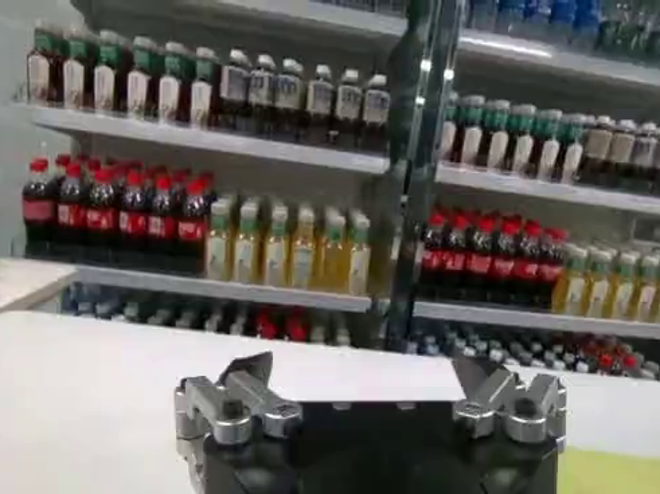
**Question:** Tell me how far into the scene pixel column 442, row 372 sits, measured from the camera. Tell me briefly.
**Answer:** Maybe 24.1in.

**Question:** depth of pixel column 378, row 364
Tell me briefly.
**Answer:** 23.9in.

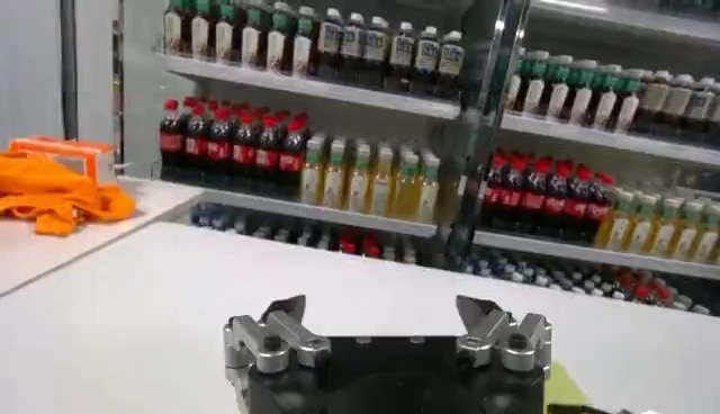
**Question:** Tell me how far into the scene pixel column 178, row 138 sits, measured from the camera. Tell me briefly.
**Answer:** Maybe 42.8in.

**Question:** depth of pixel column 239, row 125
Tell me briefly.
**Answer:** 43.4in.

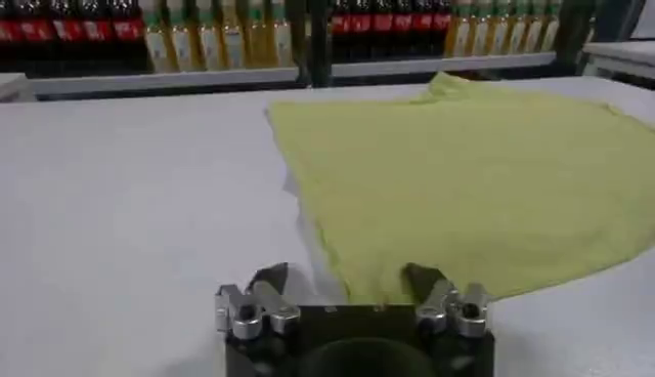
**Question:** Tell me how far into the scene pixel column 50, row 213 sits, measured from the camera. Tell me briefly.
**Answer:** Maybe 10.4in.

**Question:** depth of pixel column 123, row 210
Tell me briefly.
**Answer:** 10.5in.

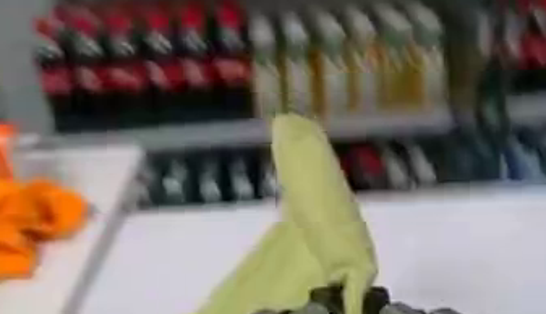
**Question:** Tell me how far into the scene pixel column 216, row 59 sits, measured from the camera. Tell me briefly.
**Answer:** Maybe 44.2in.

**Question:** depth of pixel column 465, row 102
Tell me briefly.
**Answer:** 44.1in.

